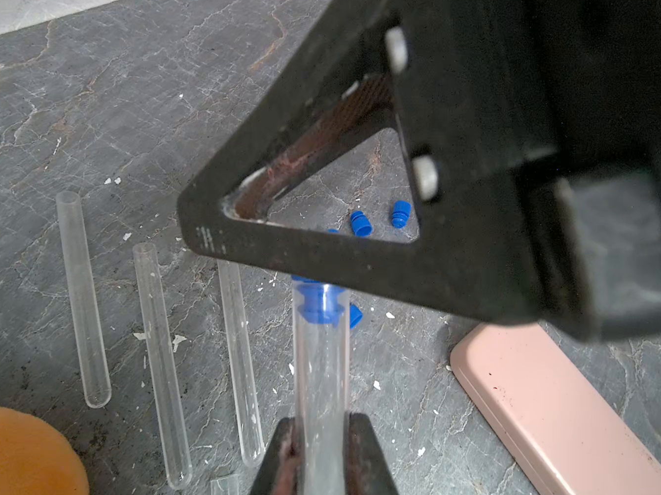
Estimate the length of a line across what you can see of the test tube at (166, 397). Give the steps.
Actual size ~ 15.8 cm
Endpoints: (142, 243), (181, 488)
Apparent size = sqrt((181 - 142)**2 + (488 - 243)**2) = 248 px
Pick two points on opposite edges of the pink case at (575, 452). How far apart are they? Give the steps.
Actual size ~ 7.2 cm
Endpoints: (536, 487), (618, 416)
Apparent size = sqrt((618 - 536)**2 + (487 - 416)**2) = 108 px
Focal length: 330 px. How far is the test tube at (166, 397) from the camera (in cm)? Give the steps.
Distance = focal length * actual size / apparent size = 330 * 15.8 / 248 = 21.0 cm
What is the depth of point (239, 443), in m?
0.209
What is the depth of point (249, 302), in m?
0.249
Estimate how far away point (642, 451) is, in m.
0.216
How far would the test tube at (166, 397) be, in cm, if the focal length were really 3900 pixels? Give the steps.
Distance = focal length * actual size / apparent size = 3900 * 15.8 / 248 = 248.5 cm
